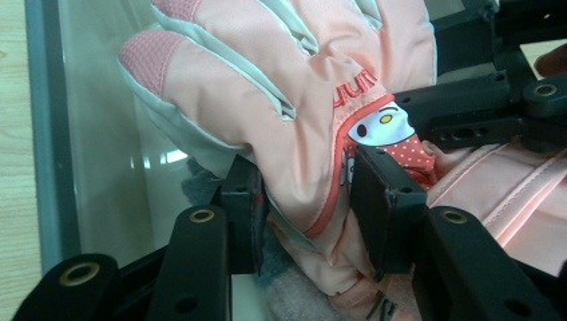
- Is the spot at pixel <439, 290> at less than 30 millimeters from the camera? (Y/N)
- N
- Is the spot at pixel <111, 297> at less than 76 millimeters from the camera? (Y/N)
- Y
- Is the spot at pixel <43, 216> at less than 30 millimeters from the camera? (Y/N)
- N
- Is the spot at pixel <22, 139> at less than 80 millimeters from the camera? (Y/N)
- N
